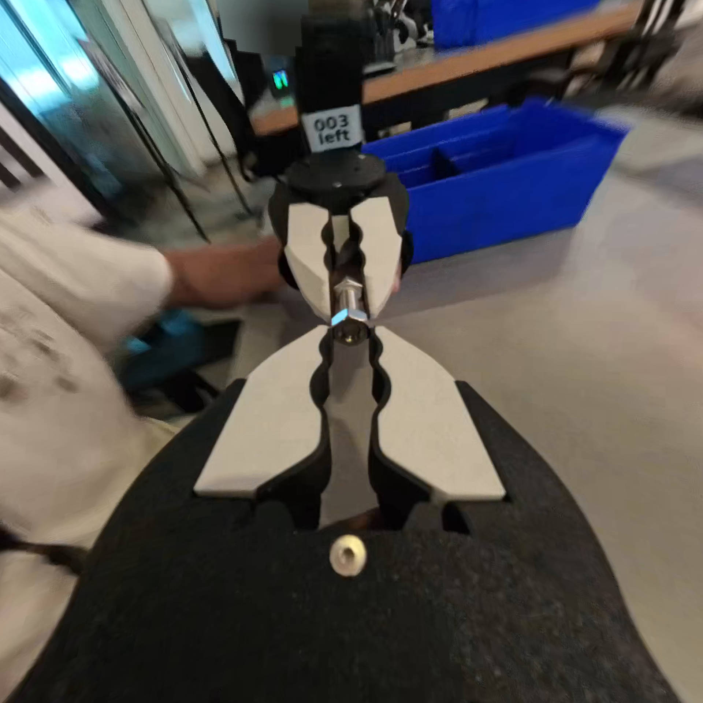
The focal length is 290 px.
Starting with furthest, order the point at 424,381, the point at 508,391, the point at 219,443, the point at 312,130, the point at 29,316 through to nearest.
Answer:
the point at 29,316 → the point at 508,391 → the point at 312,130 → the point at 424,381 → the point at 219,443

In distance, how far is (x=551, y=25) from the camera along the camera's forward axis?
0.543 m

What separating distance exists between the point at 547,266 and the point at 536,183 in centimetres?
9.1

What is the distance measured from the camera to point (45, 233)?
318mm

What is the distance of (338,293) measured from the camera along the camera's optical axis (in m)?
0.159

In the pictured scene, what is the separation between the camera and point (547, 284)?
12.69 inches

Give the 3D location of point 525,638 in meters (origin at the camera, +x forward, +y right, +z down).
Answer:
(0.041, 0.024, 0.040)

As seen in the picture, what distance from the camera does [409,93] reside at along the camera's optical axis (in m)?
0.597

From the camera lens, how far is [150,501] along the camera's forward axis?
6.0cm

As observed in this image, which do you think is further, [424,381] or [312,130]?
[312,130]

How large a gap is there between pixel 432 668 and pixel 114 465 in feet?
1.318

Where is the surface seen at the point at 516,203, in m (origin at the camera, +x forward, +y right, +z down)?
(0.343, 0.191, -0.172)

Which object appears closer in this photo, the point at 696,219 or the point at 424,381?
the point at 424,381

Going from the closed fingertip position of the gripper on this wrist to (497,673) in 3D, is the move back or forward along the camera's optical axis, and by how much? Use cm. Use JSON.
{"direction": "back", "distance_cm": 10.5}

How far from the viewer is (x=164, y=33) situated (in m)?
1.932

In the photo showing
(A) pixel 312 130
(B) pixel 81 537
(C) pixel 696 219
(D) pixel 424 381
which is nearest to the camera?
(D) pixel 424 381

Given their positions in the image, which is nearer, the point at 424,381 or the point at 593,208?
the point at 424,381

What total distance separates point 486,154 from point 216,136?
4812mm

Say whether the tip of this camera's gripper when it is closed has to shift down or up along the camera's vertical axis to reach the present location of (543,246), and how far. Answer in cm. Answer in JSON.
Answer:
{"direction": "up", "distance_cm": 12.0}

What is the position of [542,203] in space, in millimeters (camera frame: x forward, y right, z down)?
(346, 224, -174)

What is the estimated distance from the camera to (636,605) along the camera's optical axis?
15.4 cm

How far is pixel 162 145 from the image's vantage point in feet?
12.793

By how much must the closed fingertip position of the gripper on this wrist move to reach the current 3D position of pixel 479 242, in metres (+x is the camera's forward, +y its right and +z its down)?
(0.237, 0.166, -0.132)

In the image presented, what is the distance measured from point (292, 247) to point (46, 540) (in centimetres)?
33.4

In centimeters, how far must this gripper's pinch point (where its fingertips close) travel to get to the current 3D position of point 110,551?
11.0

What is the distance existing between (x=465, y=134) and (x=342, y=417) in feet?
1.563

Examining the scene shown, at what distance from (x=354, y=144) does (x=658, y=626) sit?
340 millimetres
